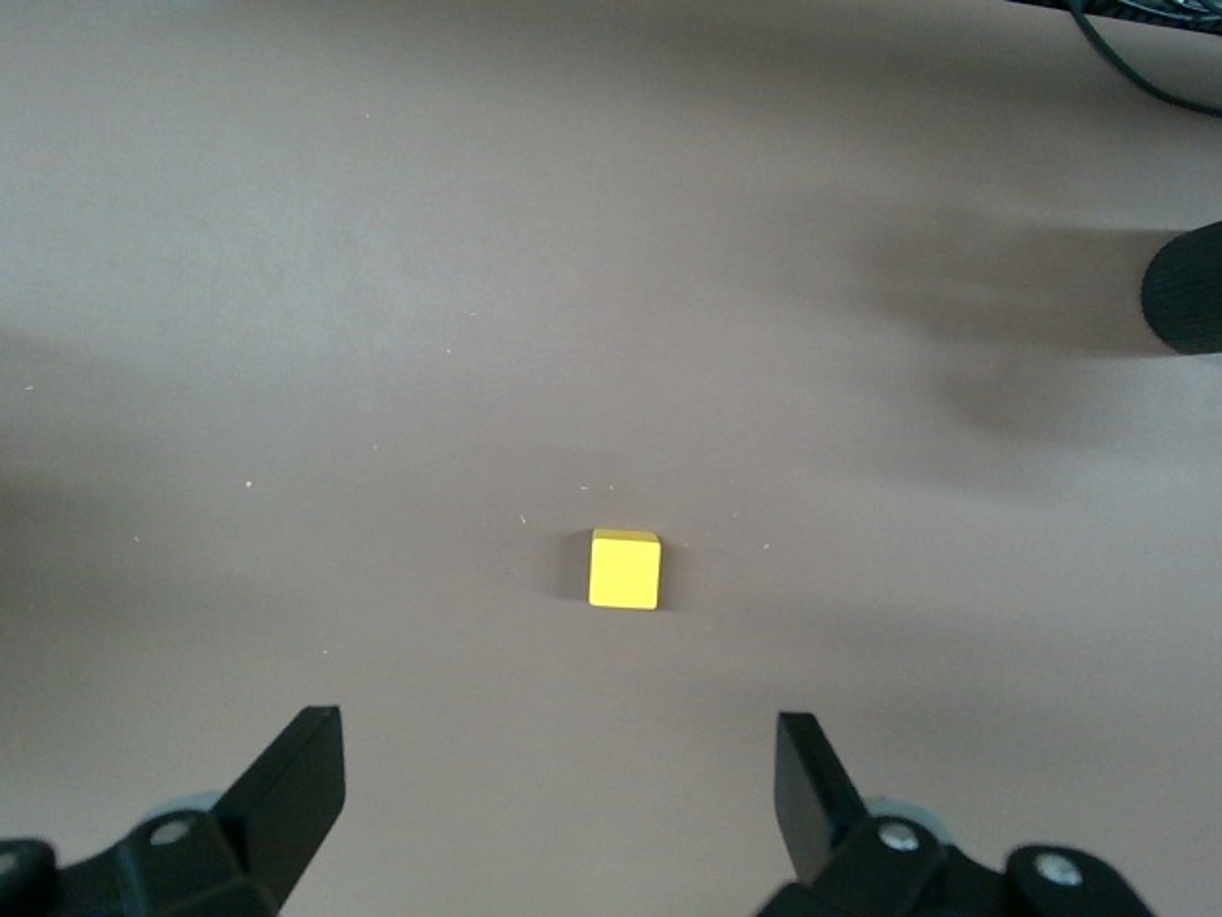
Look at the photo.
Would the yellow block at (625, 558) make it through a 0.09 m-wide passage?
yes
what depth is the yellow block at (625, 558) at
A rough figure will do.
0.54 m
